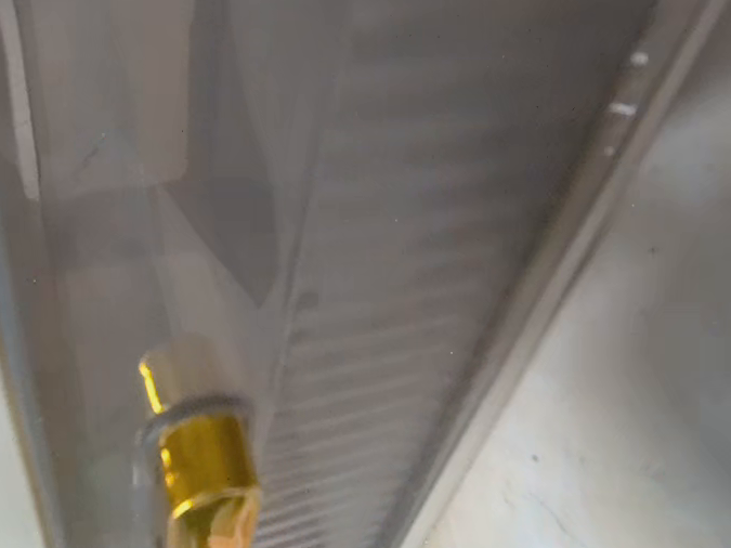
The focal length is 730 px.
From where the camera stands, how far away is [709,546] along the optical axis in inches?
3.95

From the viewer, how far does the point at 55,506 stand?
94mm

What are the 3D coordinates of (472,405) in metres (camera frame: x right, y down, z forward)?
(0.016, 0.019, 0.118)

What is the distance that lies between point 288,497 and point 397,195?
0.200ft

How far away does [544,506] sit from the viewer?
5.22 inches

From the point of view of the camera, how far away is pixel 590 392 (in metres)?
0.115

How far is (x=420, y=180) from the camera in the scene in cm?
7.5

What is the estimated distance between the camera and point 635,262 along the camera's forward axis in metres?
0.101

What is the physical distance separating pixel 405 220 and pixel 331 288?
1.1 cm

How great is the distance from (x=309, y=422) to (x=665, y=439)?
47 mm

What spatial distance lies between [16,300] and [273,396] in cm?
3.7

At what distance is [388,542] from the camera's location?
5.82 inches

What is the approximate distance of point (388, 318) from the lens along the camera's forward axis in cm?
9.1

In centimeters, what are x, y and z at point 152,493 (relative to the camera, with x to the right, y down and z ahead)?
(-3.0, 2.8, 10.1)

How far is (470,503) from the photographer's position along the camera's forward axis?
15.7cm

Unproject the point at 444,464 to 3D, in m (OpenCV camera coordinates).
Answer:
(0.013, 0.030, 0.132)
